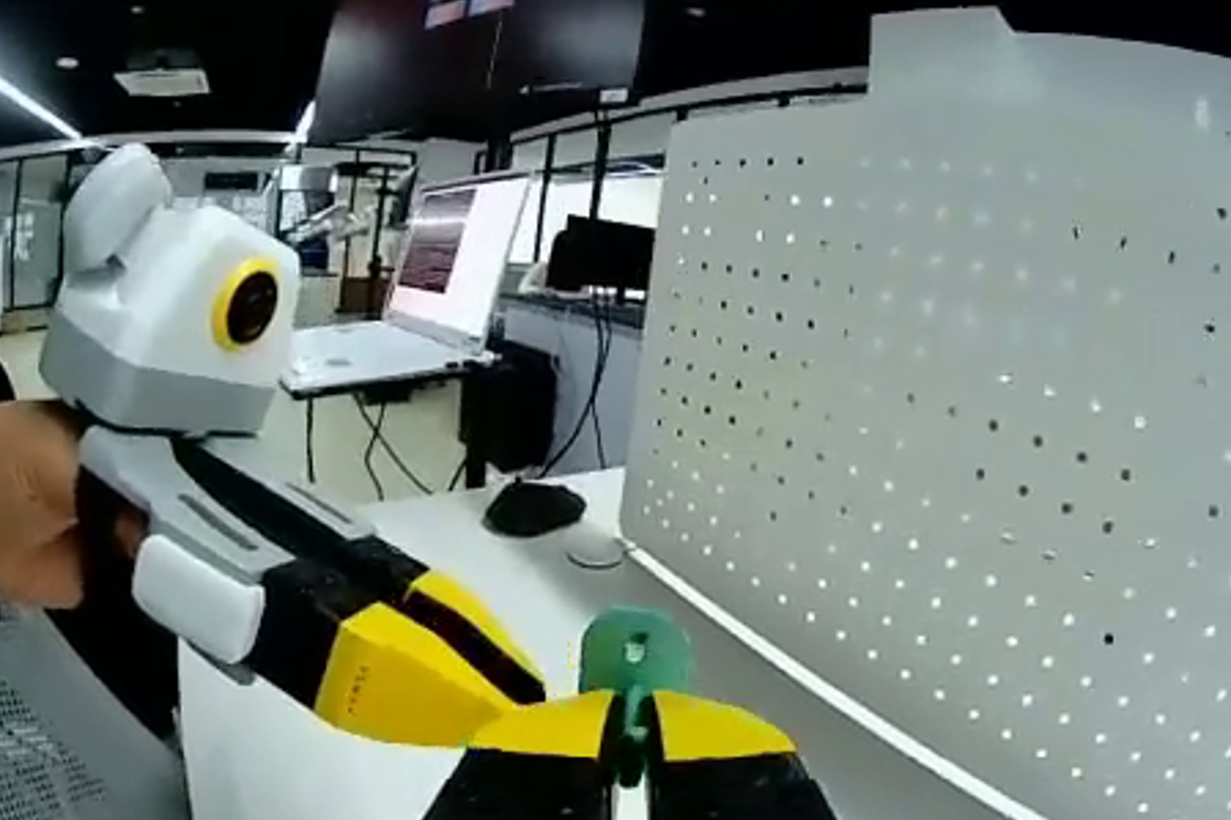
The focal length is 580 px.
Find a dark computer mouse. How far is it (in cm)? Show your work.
Location: (530, 508)
Edges: (489, 508), (582, 508)
Apparent span = 582 - 489 = 93 px
True span ≈ 9.1 cm
Distance = focal length · true span / apparent span = 580 · 9.1 / 93 = 56.8 cm
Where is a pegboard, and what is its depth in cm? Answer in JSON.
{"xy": [1013, 434], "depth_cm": 23.9}
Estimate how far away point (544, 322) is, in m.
2.751
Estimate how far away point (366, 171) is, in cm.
467.0
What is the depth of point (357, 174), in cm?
471.8
